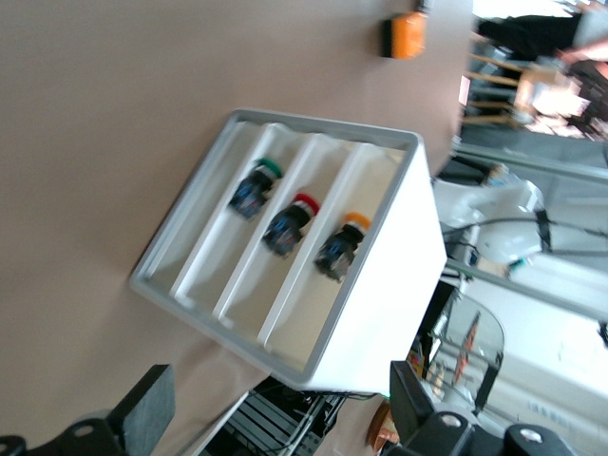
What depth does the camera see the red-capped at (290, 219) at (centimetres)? 43.2
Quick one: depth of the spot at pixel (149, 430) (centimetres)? 12.7
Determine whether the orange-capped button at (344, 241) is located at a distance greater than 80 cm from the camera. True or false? false
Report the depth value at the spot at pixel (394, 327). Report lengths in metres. 0.497
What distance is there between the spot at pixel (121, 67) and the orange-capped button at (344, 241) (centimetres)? 30.9
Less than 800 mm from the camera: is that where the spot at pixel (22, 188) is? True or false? true
